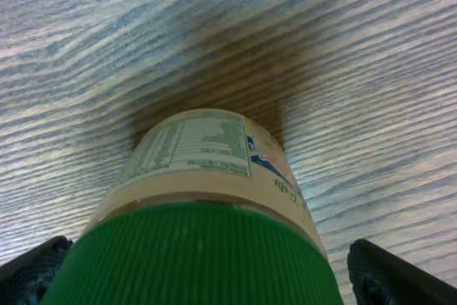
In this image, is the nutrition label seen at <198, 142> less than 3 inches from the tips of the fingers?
yep
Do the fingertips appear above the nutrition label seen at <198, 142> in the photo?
nope
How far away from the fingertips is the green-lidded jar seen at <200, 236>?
0.048 metres
